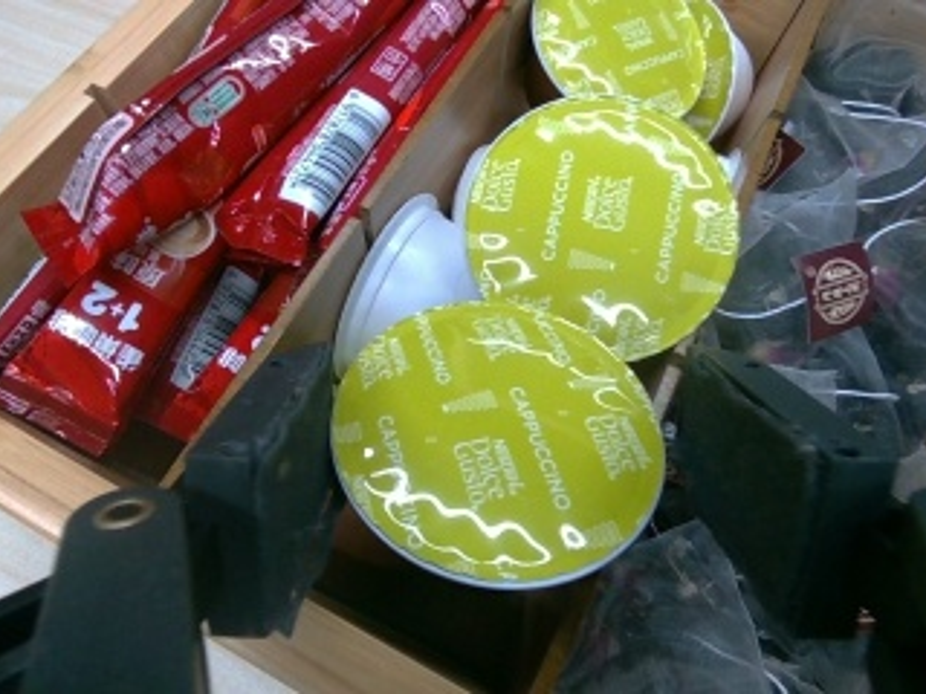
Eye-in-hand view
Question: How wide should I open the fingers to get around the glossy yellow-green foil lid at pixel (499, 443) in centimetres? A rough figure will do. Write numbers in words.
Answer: four centimetres

